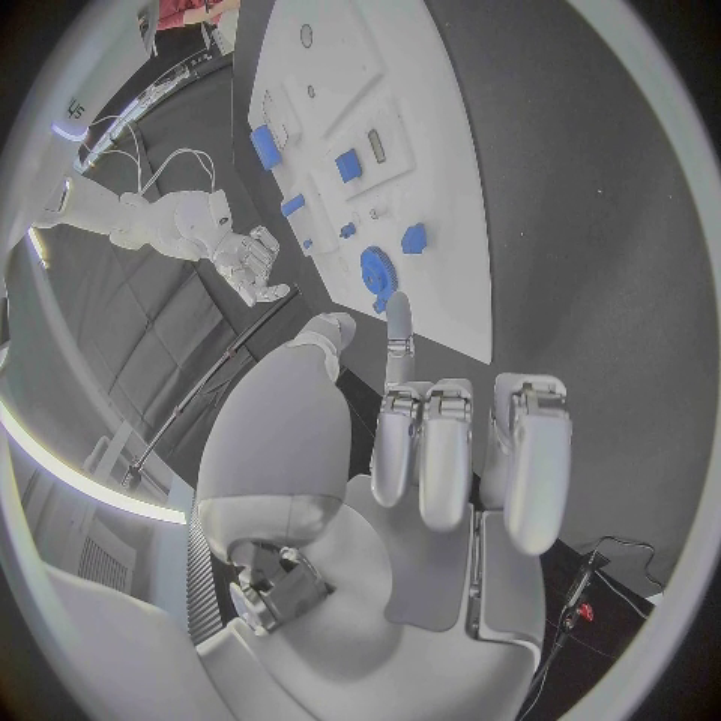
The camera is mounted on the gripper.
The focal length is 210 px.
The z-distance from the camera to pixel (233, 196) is 0.78 meters.
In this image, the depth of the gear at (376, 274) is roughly 0.24 meters.
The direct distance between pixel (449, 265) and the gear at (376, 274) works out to 0.10 meters.
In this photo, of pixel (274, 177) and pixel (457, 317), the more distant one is pixel (274, 177).
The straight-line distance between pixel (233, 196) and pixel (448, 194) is 1.14 meters.
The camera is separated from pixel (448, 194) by 0.13 meters.
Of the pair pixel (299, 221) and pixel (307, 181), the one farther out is pixel (299, 221).
